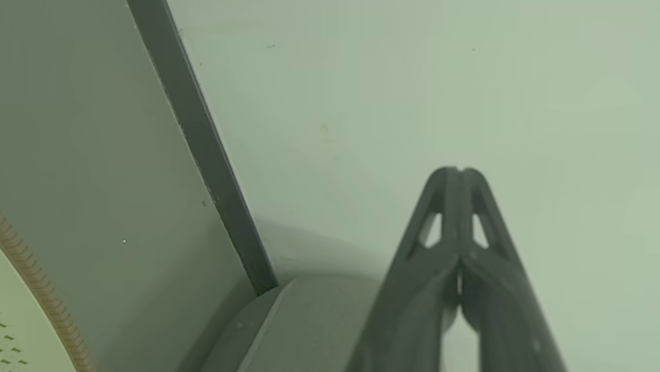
Q: camera to the spot at pixel <534, 220> distance pls
Report lengths in cm.
A: 67.9 cm
Q: which is deeper the spot at pixel <66, 231> or the spot at pixel <261, 200>
A: the spot at pixel <261, 200>
Q: If I'm looking through this camera, how far away is the spot at pixel <174, 235> (cm)?
A: 77.5 cm
Q: How far into the scene is the spot at pixel <132, 110>, counting from the camera (cm)?
A: 70.5 cm
Q: So how far away from us is the spot at pixel <559, 288> in this picture (cm)?
A: 73.2 cm
Q: What distance separates the spot at pixel <182, 280> from the camera (cm)?
A: 78.9 cm
Q: Based on this photo, what's the distance between the spot at pixel <182, 280> and the spot at pixel <66, 231> (cm)?
A: 20.7 cm
